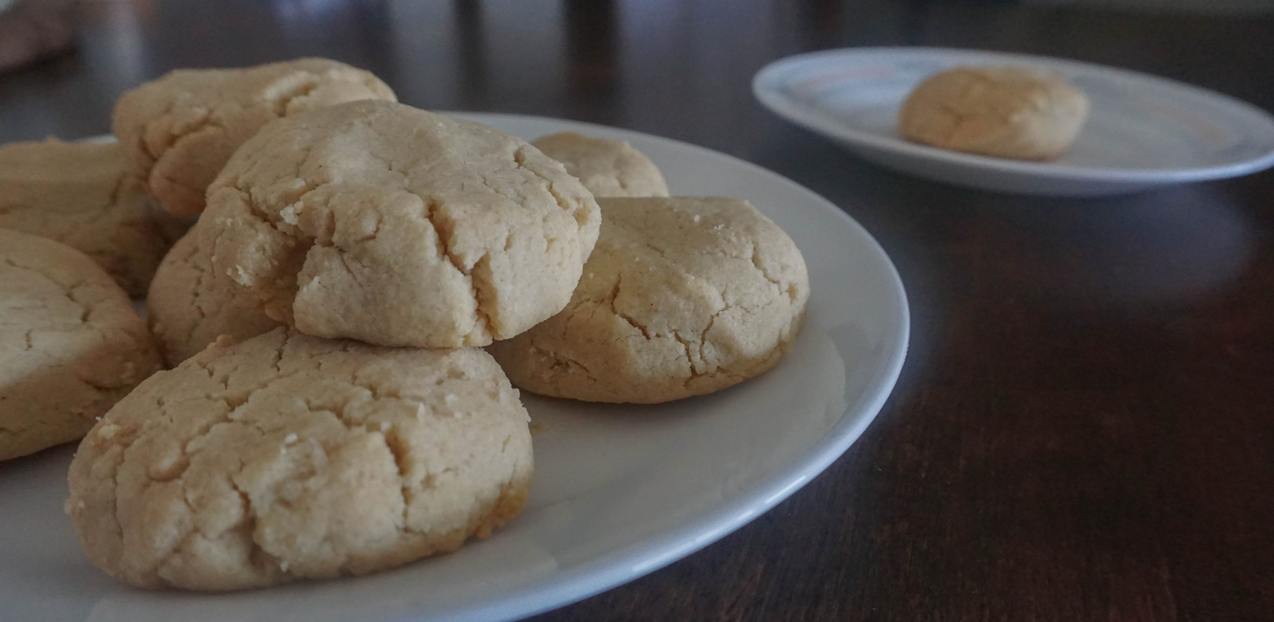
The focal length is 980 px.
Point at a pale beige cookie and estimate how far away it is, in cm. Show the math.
Position in the image: (299, 463)
Edges: (66, 501), (529, 432)
Span in the image = sqrt((529 - 66)^2 + (501 - 432)^2) = 468 px
Actual span ≈ 6.3 cm
Distance = focal length * actual span / span in the image = 980 * 6.3 / 468 = 13.2 cm
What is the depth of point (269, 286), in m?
0.148
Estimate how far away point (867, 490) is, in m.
0.171
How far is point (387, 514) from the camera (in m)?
0.127
